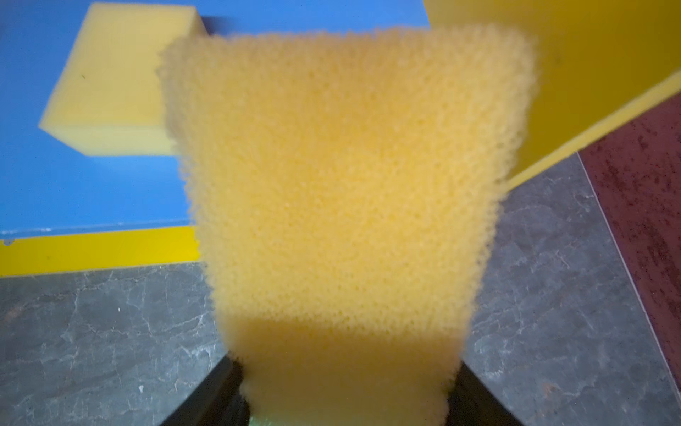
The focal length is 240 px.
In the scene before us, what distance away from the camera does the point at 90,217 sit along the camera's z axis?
0.484ft

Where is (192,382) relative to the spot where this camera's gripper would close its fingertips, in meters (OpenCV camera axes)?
(-0.145, 0.116, 0.148)

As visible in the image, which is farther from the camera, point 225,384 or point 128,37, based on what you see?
point 128,37

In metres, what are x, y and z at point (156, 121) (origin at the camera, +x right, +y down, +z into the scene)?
(-0.103, -0.046, 0.137)

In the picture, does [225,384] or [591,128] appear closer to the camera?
[225,384]

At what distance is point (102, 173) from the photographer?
15.7 centimetres

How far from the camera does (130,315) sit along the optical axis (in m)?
0.26

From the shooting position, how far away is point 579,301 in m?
0.29

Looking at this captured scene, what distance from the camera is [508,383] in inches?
10.07

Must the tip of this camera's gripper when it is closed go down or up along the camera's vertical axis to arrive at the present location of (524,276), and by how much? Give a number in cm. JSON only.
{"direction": "down", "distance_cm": 2.9}

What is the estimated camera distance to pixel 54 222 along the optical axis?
0.14 meters

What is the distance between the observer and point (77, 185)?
0.503ft

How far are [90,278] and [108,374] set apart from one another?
3.87 inches

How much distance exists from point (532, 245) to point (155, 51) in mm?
423

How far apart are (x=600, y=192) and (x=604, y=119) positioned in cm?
43.7

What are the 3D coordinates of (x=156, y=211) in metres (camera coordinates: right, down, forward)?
(-0.113, 0.002, 0.151)

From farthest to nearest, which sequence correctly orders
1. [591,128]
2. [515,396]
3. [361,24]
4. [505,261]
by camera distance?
1. [505,261]
2. [515,396]
3. [361,24]
4. [591,128]

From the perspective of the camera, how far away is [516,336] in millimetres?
271

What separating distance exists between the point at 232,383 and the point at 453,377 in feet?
0.21

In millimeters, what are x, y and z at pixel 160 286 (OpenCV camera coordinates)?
(-199, 84, 270)

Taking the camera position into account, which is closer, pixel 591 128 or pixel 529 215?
pixel 591 128

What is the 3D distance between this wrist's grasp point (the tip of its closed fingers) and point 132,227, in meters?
0.15

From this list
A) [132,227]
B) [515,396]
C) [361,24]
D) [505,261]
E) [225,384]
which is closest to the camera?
[225,384]

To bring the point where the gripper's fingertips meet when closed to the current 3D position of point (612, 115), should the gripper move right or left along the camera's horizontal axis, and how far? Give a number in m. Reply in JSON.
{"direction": "right", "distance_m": 0.105}

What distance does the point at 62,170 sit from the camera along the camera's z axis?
156 mm

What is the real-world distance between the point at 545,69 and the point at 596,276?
1.064ft

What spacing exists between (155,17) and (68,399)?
335 mm
